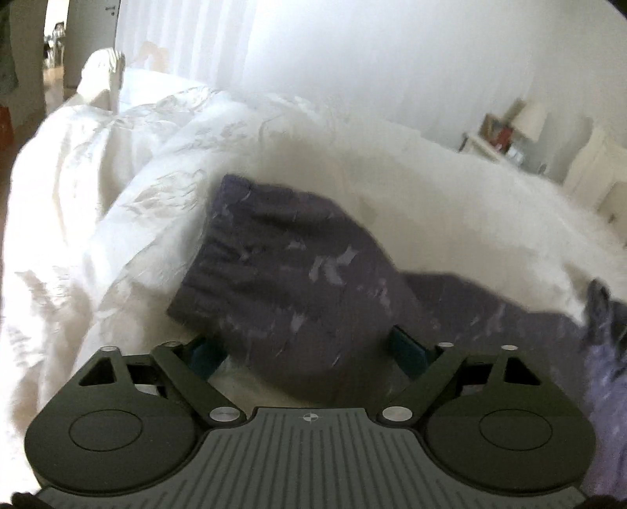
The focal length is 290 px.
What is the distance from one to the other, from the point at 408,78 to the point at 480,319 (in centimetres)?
121.8

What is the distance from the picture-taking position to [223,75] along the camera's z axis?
88.0cm

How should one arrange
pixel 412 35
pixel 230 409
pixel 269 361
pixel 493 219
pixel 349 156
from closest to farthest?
pixel 230 409 < pixel 269 361 < pixel 349 156 < pixel 493 219 < pixel 412 35

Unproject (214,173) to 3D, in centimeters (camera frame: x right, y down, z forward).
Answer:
(-5.6, -5.1, 15.6)

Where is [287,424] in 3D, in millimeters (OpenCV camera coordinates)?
(-5, 36, 58)

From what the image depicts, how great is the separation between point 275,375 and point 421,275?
162 mm

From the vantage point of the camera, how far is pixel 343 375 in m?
0.135

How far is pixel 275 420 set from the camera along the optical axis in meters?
0.059

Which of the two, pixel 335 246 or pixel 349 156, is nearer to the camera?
pixel 335 246

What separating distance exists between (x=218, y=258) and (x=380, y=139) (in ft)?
1.330

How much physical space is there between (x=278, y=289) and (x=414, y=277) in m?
0.138

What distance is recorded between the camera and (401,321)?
0.164m

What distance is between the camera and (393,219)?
12.52 inches

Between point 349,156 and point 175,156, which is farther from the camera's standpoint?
point 349,156

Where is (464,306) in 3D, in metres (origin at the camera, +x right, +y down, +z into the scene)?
(0.141, 0.041, 0.239)

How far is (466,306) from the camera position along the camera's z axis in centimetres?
24.0

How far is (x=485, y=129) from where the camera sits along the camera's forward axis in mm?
1313

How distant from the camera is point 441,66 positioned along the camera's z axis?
1017mm

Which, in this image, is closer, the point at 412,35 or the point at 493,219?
the point at 493,219

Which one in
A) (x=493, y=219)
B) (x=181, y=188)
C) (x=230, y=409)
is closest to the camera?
(x=230, y=409)

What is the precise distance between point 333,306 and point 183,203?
97mm

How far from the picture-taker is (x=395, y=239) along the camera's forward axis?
0.296 meters

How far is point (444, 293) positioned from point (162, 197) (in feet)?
0.760
